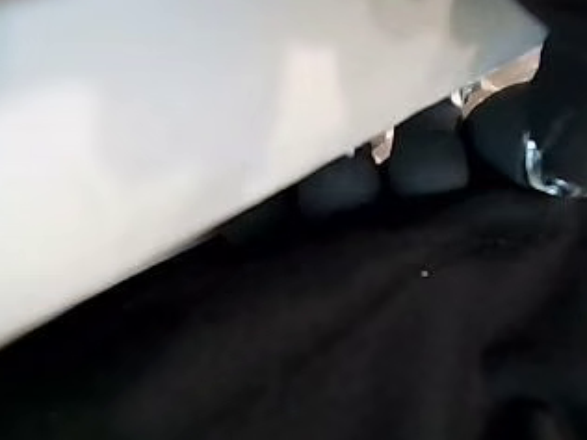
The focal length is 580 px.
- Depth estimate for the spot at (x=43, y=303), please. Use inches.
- 3 in
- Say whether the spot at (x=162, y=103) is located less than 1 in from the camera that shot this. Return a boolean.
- False
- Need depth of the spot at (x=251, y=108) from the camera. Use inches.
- 3 in
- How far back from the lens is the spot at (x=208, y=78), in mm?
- 75 mm
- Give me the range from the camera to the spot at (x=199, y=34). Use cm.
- 7 cm
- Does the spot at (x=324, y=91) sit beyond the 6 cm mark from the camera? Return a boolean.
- True
